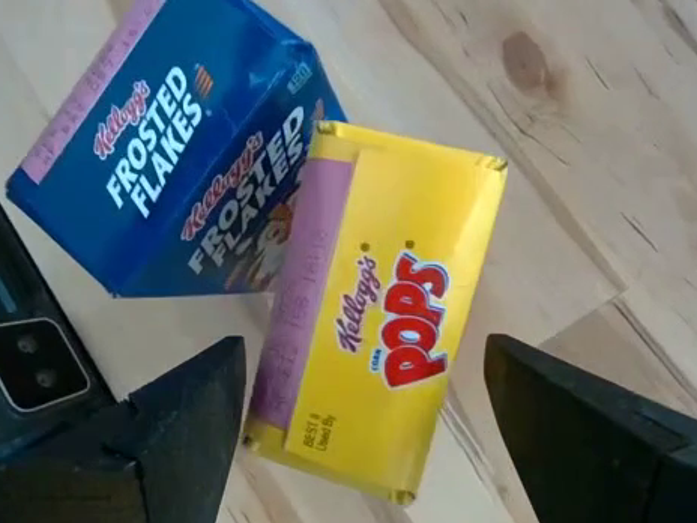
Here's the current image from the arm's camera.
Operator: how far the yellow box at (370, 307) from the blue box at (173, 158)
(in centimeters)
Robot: 5.3
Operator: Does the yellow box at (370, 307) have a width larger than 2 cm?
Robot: yes
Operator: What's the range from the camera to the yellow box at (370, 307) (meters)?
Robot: 0.093
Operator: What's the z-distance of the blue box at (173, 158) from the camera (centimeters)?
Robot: 10.5
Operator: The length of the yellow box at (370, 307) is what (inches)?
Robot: 2.6
